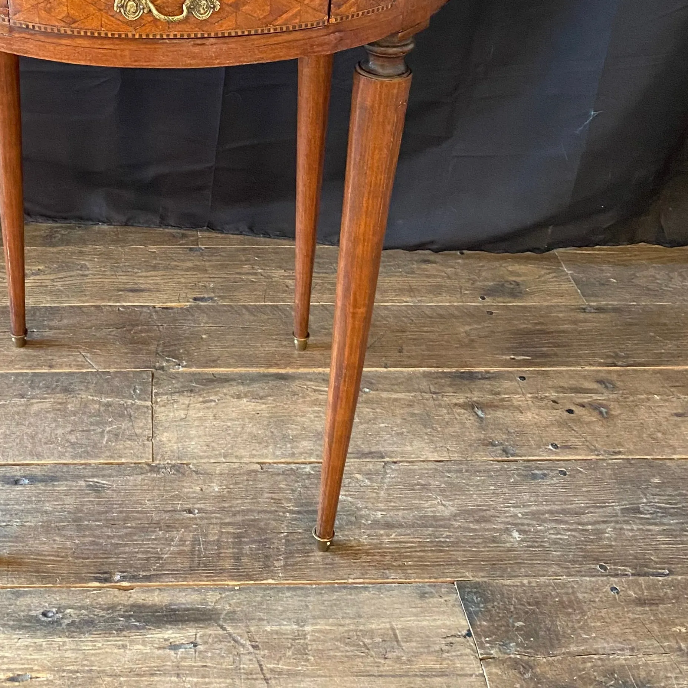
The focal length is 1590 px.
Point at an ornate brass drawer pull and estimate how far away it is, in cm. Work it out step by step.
Location: (142, 3)
Opposite edges: (115, 3), (219, 3)
Apparent span = 219 - 115 = 104 px
True span: about 9.0 cm
Distance from the camera = focal length * true span / apparent span = 1590 * 9.0 / 104 = 137.6 cm
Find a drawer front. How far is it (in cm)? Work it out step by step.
Location: (167, 0)
Opposite edges: (9, 0), (328, 0)
Apparent span = 328 - 9 = 319 px
True span: about 27.8 cm
Distance from the camera = focal length * true span / apparent span = 1590 * 27.8 / 319 = 138.6 cm
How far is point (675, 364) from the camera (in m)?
2.062
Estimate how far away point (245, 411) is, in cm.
195.4
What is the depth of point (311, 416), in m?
1.950
